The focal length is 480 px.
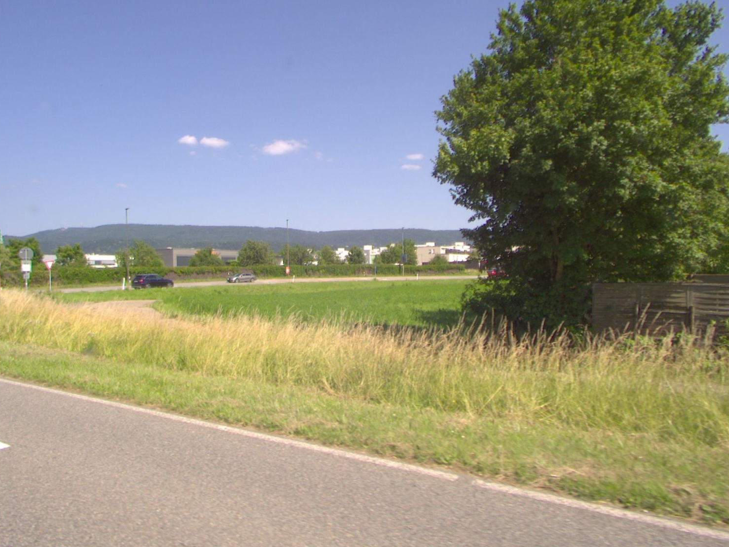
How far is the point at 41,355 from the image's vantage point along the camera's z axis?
9.03m

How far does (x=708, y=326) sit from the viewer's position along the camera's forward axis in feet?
37.8

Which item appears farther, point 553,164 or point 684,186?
point 684,186

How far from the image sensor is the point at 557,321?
12432 millimetres

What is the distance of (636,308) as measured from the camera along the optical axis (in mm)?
12178

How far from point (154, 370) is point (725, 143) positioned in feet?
38.0

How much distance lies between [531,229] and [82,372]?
9.51 m

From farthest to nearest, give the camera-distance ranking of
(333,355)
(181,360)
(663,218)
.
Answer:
(663,218), (181,360), (333,355)

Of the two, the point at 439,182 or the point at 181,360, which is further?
the point at 439,182

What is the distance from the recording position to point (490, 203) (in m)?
12.6

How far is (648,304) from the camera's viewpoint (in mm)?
12058

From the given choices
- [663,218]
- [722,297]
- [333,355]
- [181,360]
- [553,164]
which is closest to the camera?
[333,355]

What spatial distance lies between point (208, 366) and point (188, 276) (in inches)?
2726

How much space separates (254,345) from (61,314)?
7292 millimetres

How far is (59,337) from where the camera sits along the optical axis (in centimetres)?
1058

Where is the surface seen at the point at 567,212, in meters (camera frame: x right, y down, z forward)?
(4.49, -1.31, 11.11)

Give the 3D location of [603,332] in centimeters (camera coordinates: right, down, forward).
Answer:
(597, 143, 1253)

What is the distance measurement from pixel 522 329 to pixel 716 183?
5.22 m

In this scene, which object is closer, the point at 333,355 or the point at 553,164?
the point at 333,355

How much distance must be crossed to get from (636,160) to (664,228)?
1986mm

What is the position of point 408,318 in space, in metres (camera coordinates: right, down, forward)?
(2.04, 2.06, 23.00)

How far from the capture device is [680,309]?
11788 mm

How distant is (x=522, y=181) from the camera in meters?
10.2
